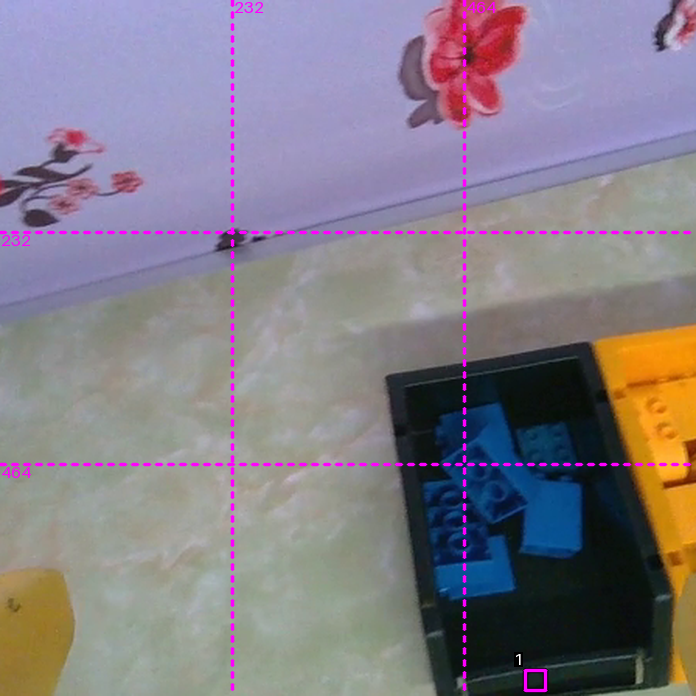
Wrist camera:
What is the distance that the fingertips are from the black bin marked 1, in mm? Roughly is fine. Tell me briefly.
The distance from the fingertips to the black bin marked 1 is 268 mm.
